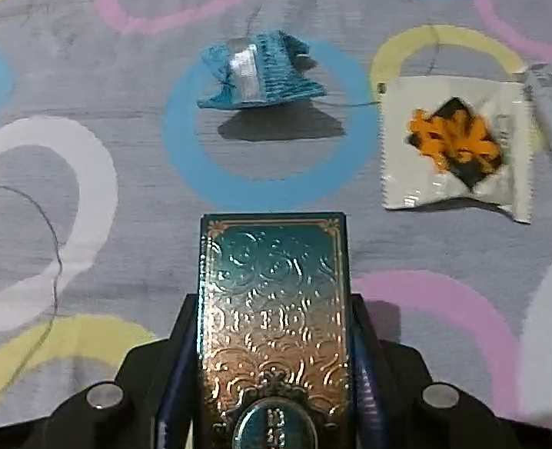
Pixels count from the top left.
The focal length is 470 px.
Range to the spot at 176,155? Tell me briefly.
I'd say 198mm.
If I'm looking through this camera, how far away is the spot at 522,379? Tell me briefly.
I'd say 151mm.
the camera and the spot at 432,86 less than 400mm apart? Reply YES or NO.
YES
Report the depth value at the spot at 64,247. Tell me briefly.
Roughly 177mm.
